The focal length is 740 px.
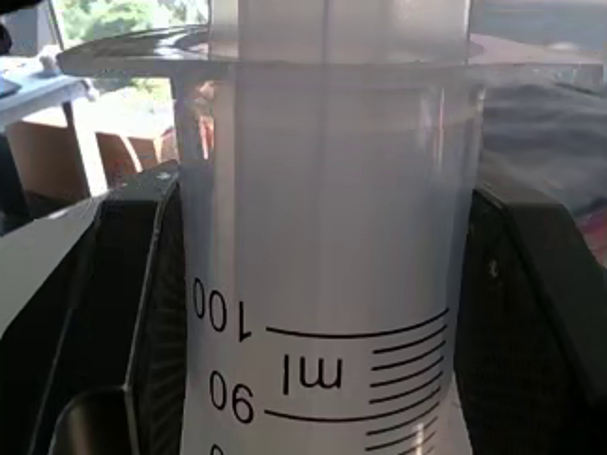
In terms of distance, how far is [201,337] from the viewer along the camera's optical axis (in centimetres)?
8.6

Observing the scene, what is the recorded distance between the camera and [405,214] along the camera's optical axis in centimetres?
7.8

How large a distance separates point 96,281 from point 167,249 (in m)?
0.011

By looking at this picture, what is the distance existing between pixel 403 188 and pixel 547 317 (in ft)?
0.060

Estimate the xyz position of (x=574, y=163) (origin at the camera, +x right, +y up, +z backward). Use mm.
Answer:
(181, 44, -515)

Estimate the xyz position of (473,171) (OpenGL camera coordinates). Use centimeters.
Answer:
(1.9, 0.6, -8.4)

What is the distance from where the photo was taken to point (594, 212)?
47.8 cm

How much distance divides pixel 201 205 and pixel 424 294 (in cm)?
2.6

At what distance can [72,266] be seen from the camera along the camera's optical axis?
0.072 m

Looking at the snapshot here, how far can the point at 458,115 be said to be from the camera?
7.8cm

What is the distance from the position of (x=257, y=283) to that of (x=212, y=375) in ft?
0.046

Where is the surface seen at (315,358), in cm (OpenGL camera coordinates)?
(0.1, -1.4, -8.2)

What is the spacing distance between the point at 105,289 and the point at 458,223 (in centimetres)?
3.8

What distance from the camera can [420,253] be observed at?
8.0 centimetres

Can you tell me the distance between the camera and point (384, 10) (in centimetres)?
7.3

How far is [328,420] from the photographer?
0.085m

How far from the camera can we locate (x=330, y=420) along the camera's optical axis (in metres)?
0.085
